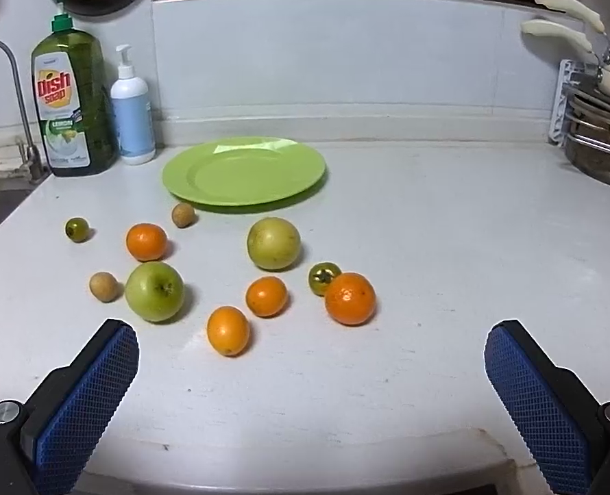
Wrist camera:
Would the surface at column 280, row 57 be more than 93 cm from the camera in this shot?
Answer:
nope
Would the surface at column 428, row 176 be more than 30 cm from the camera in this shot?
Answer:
yep
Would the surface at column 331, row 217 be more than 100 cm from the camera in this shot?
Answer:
nope
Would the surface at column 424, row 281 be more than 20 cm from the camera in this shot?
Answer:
yep
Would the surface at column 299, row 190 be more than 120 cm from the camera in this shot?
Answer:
nope
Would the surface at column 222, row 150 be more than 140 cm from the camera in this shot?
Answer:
nope
